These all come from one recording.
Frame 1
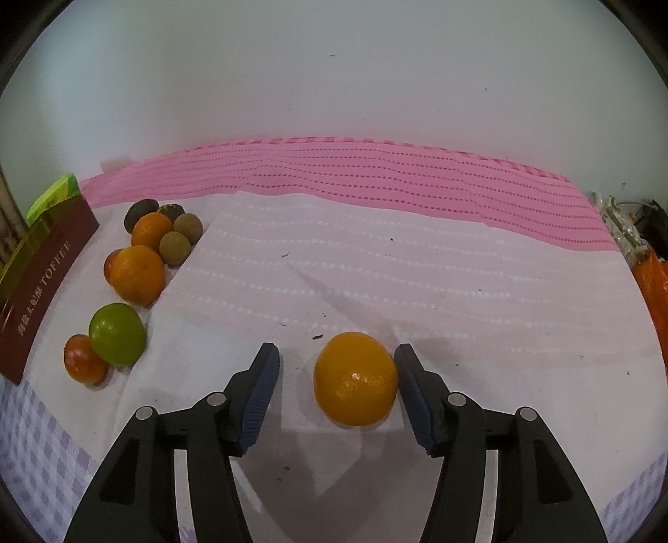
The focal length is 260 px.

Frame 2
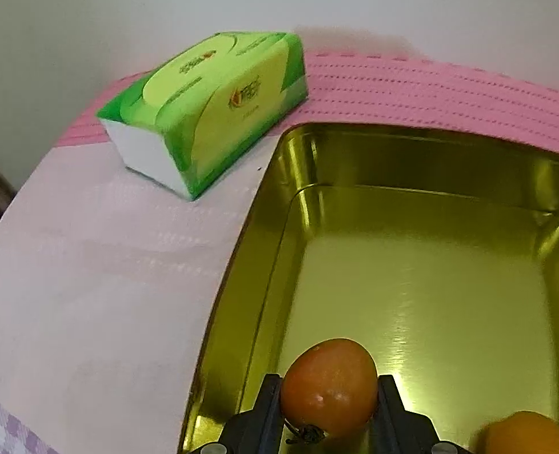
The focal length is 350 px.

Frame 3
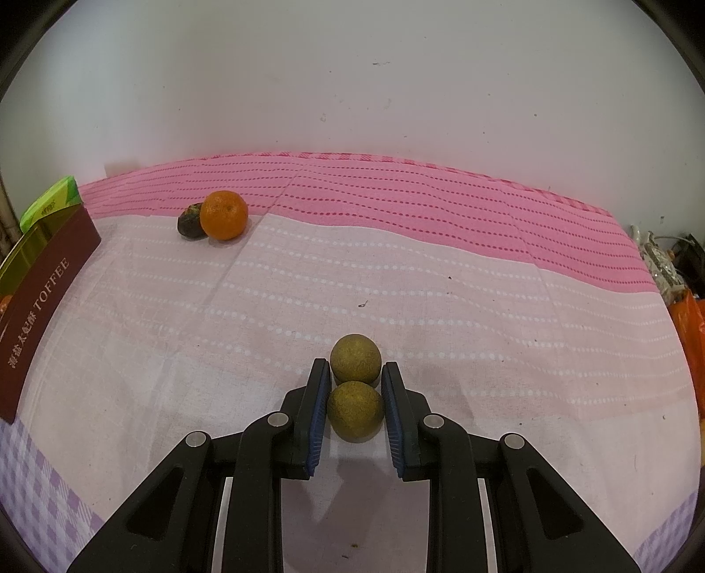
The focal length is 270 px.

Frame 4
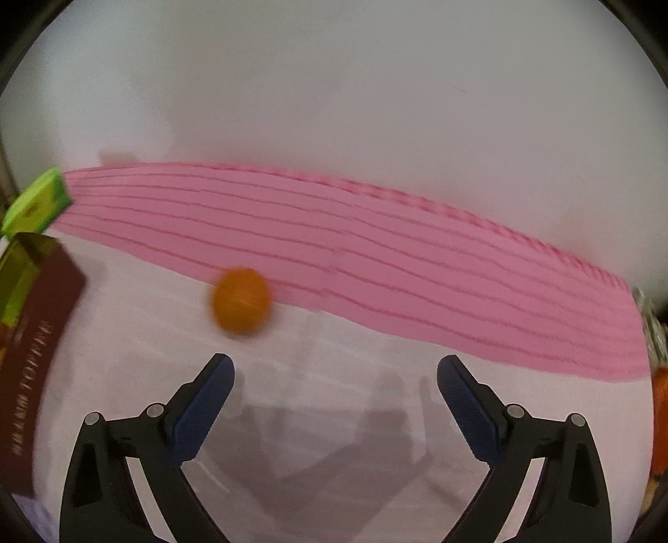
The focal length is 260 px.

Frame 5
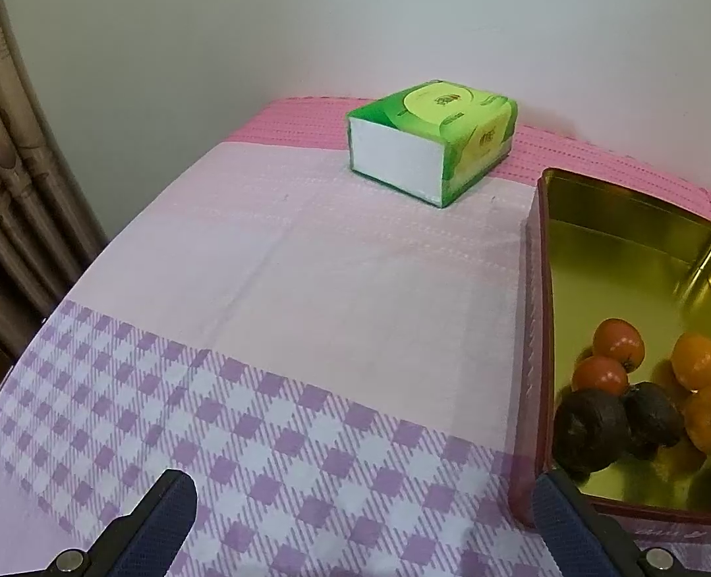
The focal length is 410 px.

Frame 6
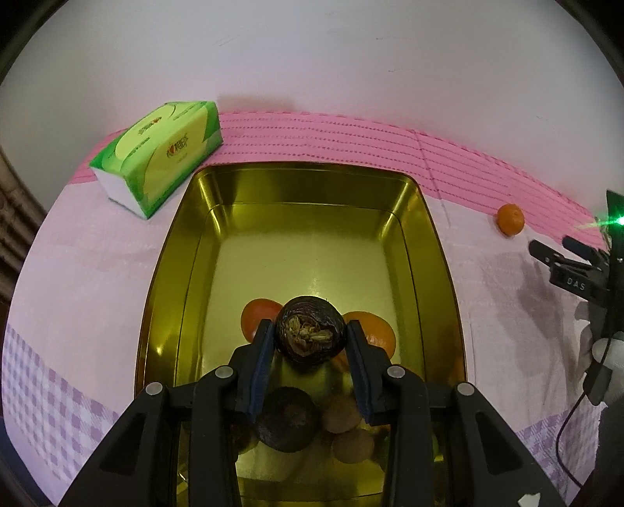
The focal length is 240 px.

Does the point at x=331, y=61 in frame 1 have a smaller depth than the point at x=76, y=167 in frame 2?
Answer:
Yes.
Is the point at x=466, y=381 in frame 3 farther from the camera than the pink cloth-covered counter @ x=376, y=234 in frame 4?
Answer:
No.
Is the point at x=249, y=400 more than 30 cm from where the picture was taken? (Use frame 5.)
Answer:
No.
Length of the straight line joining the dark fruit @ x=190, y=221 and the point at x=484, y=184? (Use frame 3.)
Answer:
30.8 cm.
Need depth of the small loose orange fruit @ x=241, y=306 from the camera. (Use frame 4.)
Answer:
12.7 cm.
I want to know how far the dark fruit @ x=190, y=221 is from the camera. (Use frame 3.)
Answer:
18.4 cm.
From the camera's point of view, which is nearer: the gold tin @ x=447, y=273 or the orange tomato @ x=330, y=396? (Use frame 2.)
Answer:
The orange tomato.
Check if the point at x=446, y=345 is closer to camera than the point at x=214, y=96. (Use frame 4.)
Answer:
Yes.
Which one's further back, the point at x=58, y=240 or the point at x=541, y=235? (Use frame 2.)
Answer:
The point at x=58, y=240.
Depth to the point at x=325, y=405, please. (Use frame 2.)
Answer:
9.0 cm.
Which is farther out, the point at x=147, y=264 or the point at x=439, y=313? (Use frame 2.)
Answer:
The point at x=147, y=264.
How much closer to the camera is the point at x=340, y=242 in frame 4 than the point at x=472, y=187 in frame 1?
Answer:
4.9 cm.
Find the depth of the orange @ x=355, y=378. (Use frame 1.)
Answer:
9.6 cm.
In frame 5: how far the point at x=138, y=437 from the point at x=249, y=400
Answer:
7.0 cm.
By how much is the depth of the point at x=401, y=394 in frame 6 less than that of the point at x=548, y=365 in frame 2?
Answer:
5.5 cm.
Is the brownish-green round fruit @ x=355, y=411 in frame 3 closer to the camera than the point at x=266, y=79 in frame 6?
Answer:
Yes.
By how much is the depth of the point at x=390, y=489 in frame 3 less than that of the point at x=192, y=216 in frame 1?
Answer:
8.4 cm.
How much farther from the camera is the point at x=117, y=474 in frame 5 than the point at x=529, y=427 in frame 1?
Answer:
12.5 cm.
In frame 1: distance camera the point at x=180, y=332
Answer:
13.1 cm.
